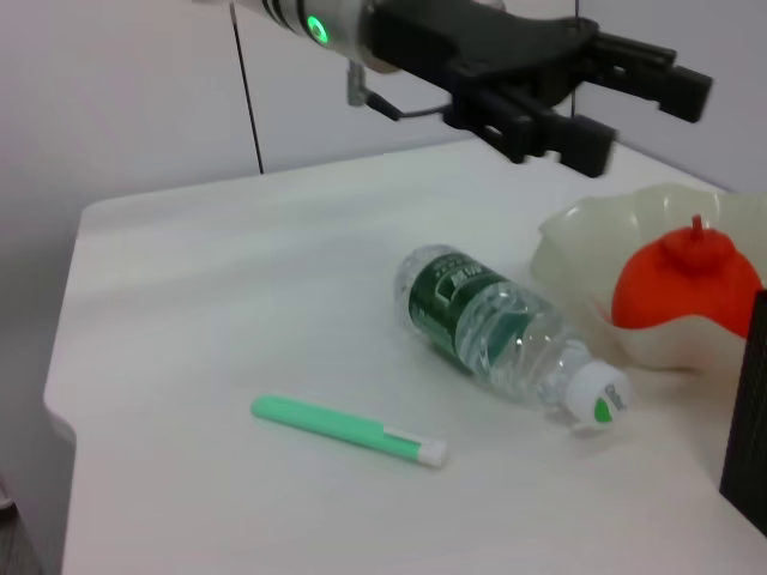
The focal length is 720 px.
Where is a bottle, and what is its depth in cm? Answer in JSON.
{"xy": [496, 324], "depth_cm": 41.0}
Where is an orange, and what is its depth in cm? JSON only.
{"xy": [684, 292], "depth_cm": 43.1}
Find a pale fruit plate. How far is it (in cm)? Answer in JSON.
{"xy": [583, 248], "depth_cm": 51.4}
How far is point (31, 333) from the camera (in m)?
0.86
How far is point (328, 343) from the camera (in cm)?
49.9
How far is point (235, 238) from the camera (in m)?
0.68
